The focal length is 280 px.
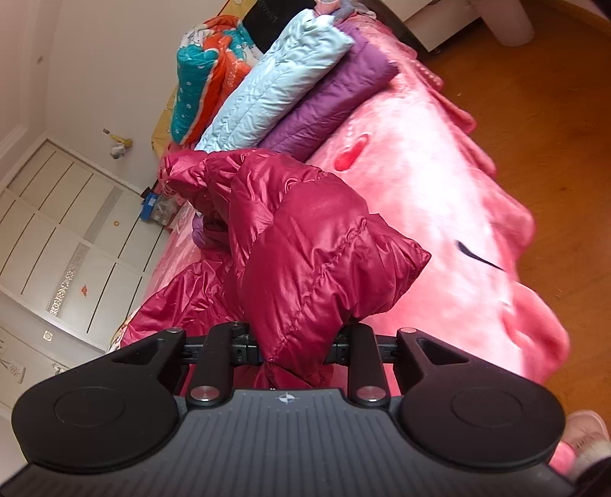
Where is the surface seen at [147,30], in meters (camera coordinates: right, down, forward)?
(-0.984, -1.479, 1.391)

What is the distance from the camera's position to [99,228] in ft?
7.851

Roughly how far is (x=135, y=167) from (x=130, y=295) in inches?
49.80

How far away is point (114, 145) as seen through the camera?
2.300 meters

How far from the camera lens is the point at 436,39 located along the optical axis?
0.995 metres

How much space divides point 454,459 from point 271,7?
1538 millimetres

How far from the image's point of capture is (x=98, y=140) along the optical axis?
2256 millimetres

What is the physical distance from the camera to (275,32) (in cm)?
105.3

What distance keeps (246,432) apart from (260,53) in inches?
58.77

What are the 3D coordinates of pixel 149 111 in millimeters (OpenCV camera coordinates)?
(-1150, -1081, 1980)

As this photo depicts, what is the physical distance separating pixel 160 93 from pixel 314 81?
1.964m

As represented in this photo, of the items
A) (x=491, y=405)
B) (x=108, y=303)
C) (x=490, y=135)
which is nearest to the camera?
(x=491, y=405)

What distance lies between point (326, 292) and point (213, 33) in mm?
1623

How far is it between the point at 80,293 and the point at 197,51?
7.264ft

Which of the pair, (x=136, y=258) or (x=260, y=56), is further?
(x=136, y=258)

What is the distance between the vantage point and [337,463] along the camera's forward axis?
1.52 inches

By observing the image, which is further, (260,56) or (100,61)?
(100,61)

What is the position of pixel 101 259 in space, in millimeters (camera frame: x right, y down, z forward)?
(-1798, 157, 2303)

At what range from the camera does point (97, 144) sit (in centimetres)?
229.3

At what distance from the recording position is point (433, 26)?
36.90 inches

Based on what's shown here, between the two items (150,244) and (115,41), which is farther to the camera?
(150,244)

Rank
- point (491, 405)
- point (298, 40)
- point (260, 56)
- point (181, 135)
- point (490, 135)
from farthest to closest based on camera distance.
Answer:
point (181, 135)
point (260, 56)
point (490, 135)
point (298, 40)
point (491, 405)

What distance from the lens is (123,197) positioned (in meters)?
2.695
